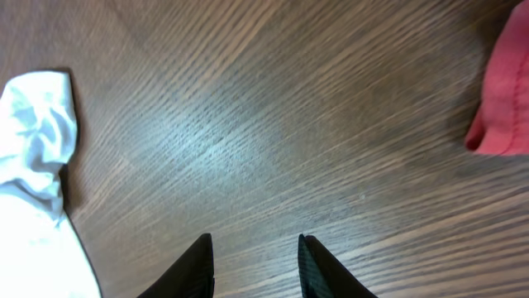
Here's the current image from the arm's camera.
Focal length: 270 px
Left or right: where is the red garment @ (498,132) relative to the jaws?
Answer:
Right.
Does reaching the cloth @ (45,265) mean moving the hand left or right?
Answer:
Left.
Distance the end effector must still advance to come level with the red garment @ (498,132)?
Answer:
1.6 centimetres.
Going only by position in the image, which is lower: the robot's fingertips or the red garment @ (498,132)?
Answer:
The robot's fingertips.
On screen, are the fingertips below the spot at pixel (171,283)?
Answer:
No.
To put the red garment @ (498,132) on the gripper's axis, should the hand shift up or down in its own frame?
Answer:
Up.
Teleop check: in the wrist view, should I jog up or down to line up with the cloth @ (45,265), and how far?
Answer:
Down 20.5 centimetres.
